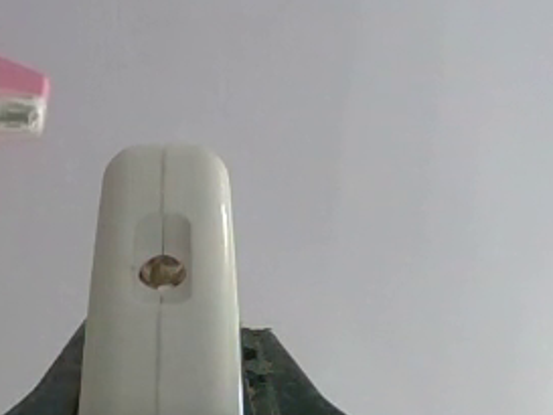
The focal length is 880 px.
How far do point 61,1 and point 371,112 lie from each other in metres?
0.325

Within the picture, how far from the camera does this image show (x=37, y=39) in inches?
32.05

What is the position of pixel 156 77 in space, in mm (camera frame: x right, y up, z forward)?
(-118, 125, 844)

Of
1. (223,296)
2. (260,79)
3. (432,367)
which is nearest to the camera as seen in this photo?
(223,296)

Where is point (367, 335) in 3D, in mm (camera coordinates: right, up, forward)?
(91, -131, 908)

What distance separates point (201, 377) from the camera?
0.289 ft

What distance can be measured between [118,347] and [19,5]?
0.781 m

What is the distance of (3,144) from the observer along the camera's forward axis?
80.8 cm

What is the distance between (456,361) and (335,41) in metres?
0.355

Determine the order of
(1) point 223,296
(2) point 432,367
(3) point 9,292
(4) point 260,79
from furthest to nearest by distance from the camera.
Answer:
(2) point 432,367, (4) point 260,79, (3) point 9,292, (1) point 223,296

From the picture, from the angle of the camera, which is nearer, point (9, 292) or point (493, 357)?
point (9, 292)

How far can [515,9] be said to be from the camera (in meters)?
0.936

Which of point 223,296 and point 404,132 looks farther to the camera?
point 404,132

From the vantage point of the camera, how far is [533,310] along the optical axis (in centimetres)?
95.4

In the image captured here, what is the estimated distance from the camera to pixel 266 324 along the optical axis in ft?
2.887

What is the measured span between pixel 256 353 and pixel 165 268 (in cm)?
3.0

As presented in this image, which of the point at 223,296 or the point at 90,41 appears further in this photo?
the point at 90,41

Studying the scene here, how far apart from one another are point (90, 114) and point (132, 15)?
0.104 m

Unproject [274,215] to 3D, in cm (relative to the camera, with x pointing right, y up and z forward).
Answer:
(-0.4, -0.8, 87.8)

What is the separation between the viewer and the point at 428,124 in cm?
91.6

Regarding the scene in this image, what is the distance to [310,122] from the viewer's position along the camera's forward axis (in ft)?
2.901

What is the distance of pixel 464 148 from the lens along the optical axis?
3.041 feet

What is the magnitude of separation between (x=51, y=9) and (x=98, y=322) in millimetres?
777
